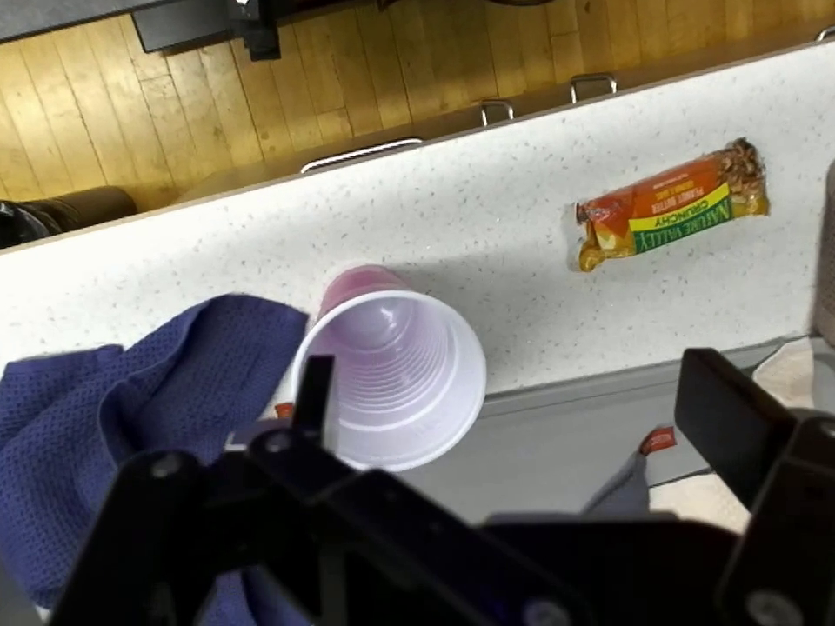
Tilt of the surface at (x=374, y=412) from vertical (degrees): 11 degrees
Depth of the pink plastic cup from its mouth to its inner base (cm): 11.5 cm
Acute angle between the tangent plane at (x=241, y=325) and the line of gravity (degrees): 83 degrees
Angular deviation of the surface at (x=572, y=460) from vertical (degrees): 90 degrees
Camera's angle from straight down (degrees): 20 degrees
